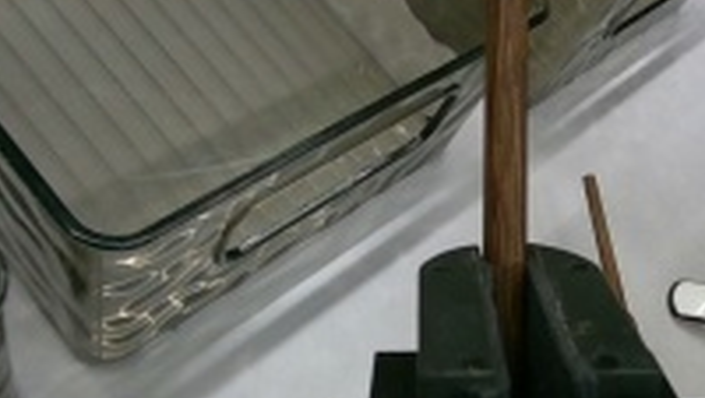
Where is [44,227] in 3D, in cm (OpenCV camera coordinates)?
(-6.2, 0.6, 16.2)

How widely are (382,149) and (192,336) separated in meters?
0.077

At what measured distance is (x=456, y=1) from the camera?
255 mm

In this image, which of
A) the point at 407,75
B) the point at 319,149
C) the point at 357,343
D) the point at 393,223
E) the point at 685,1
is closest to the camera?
the point at 319,149

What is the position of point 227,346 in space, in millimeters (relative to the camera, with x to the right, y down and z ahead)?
(-36, 44, 227)

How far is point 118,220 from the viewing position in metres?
0.236

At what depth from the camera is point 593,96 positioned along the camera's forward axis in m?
0.330

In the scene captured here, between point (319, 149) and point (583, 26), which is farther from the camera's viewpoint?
point (583, 26)

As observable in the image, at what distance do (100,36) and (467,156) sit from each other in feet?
0.438

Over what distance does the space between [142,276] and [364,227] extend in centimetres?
10.4

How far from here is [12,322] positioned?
0.702ft

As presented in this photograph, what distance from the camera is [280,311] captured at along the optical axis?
23.8cm

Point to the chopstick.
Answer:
(505, 82)

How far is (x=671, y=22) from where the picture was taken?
0.375 meters

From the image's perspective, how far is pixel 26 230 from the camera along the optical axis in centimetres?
17.5

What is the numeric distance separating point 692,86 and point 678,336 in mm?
137

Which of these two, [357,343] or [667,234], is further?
[667,234]

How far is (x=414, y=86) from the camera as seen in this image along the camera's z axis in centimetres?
19.6
